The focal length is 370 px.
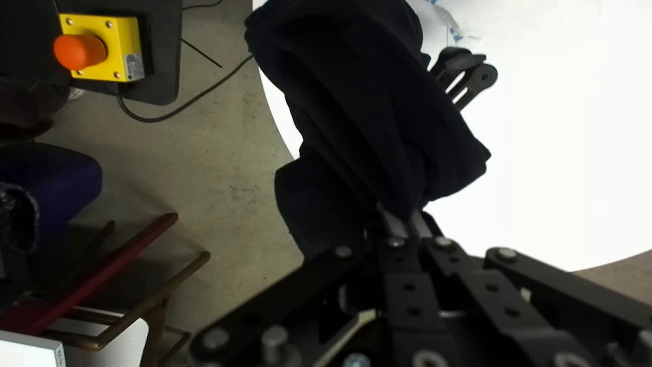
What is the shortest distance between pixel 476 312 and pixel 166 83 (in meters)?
0.52

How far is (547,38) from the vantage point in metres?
0.53

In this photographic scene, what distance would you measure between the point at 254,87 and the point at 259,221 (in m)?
0.58

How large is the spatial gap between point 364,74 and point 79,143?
1.75m

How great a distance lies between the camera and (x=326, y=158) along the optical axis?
179 mm

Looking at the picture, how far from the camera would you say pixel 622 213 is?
63.9cm

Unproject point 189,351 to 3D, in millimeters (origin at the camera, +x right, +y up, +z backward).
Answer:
(-29, -35, -79)

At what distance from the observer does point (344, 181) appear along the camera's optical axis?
178 mm

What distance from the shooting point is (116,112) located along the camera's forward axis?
4.895ft

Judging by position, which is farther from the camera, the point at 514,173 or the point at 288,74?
the point at 514,173

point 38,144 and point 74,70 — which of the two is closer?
point 74,70

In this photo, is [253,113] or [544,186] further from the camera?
[253,113]

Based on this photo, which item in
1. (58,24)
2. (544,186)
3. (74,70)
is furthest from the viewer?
(544,186)

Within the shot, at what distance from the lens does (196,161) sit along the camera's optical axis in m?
1.54

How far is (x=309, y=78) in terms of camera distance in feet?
0.57

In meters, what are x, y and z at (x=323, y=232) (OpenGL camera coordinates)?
(-0.002, -0.023, -0.182)

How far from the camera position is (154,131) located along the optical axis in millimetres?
1508

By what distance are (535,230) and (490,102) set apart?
261 mm

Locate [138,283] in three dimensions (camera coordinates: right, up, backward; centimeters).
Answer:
(-92.8, -48.9, -184.7)

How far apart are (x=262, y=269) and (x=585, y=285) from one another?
1.71 metres

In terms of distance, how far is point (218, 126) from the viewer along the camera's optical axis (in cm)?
146.6

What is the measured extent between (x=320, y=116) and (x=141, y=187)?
165.3cm

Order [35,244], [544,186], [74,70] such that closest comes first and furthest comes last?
1. [74,70]
2. [544,186]
3. [35,244]
